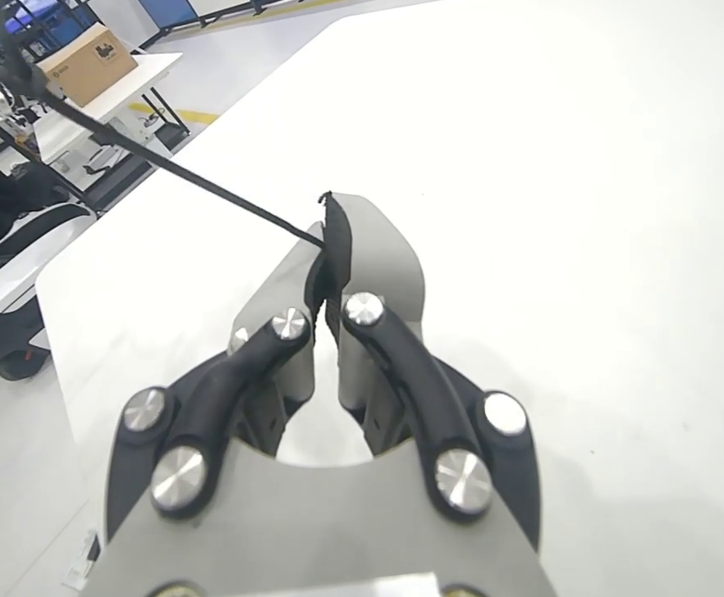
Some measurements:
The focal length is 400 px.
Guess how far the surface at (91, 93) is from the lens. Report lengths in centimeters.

Around 119.9 centimeters.

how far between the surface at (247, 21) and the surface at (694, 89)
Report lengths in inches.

Looks like 152.9 inches.

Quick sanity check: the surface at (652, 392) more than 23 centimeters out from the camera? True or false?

false

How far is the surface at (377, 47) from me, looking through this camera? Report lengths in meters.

Somewhere near 0.409 meters.

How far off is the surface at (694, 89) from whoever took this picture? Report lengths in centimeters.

Depth: 21.7 centimeters.

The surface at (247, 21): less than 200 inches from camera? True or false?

true

